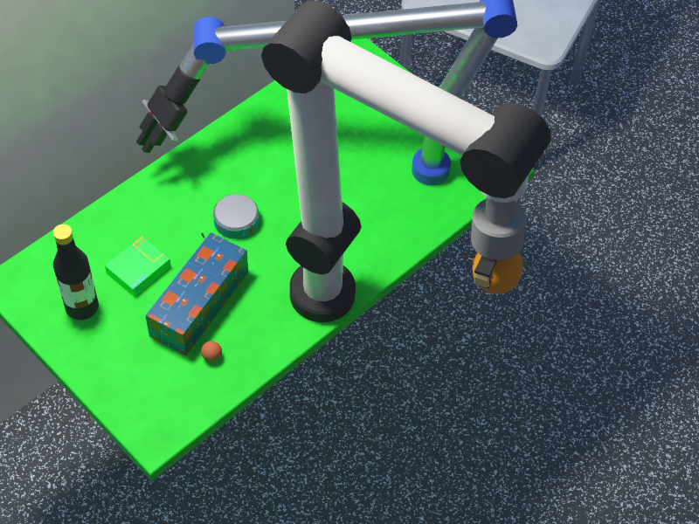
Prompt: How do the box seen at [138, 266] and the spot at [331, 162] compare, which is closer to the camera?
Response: It's the spot at [331, 162].

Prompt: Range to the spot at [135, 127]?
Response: Depth: 9.2 feet.

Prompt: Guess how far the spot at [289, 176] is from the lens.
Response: 8.4 feet from the camera.

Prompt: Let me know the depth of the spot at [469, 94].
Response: It's 12.5 feet away.

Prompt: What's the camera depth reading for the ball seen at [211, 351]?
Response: The depth is 7.5 feet.

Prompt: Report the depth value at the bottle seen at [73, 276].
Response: Somewhere near 7.4 feet.

